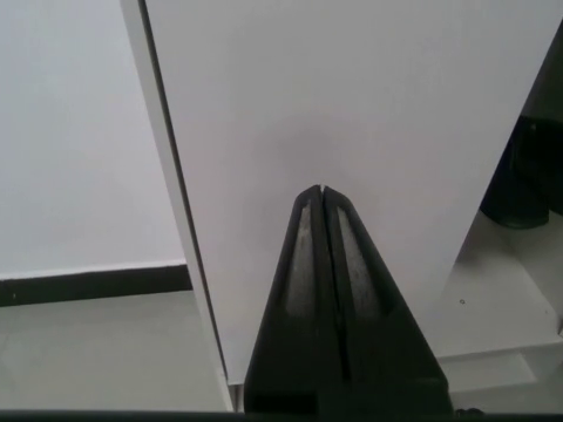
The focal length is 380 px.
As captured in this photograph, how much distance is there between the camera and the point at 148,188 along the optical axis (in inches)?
25.82

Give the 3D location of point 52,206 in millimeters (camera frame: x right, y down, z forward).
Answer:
(-392, -7, 665)

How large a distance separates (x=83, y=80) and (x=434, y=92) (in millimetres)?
473

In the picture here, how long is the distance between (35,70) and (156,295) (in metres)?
0.47

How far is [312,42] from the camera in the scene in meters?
0.23

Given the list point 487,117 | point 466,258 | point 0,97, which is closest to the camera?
point 487,117

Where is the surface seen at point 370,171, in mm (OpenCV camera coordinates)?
(70, -31, 303)

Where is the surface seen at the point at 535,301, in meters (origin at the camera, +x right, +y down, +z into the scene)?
(0.423, 0.151, 0.622)

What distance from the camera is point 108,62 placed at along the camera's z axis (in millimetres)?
521

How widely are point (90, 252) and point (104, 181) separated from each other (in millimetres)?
178

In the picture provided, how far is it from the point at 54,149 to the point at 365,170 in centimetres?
51.3

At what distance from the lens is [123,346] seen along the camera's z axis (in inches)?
28.97

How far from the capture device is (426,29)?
239 mm

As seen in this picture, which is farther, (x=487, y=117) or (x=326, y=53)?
(x=487, y=117)

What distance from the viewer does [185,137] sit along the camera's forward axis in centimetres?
25.8

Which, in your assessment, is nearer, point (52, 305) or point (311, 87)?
point (311, 87)

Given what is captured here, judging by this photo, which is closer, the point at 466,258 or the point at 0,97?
the point at 0,97

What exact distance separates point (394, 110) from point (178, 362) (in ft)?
2.05

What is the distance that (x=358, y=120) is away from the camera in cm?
27.1

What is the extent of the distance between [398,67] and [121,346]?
71.1 cm

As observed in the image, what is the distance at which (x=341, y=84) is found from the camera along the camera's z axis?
253 mm

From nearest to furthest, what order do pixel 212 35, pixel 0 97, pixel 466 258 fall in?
1. pixel 212 35
2. pixel 0 97
3. pixel 466 258

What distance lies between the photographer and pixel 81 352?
730mm
